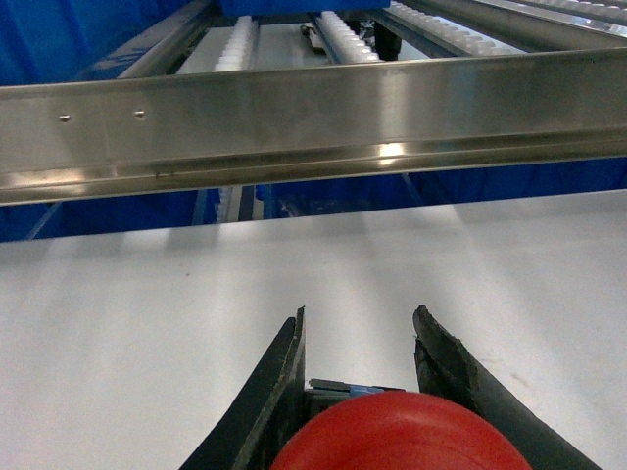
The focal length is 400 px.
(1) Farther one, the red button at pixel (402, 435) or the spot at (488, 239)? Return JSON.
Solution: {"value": "spot at (488, 239)"}
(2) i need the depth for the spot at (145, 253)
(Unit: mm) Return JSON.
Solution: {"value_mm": 411}
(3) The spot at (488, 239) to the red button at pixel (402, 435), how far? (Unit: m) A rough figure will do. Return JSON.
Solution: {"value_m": 0.40}
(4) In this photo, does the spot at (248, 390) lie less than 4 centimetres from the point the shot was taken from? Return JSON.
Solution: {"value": false}
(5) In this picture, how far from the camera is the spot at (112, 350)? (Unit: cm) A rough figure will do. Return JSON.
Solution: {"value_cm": 33}
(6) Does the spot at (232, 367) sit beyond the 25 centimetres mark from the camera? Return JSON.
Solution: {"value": true}
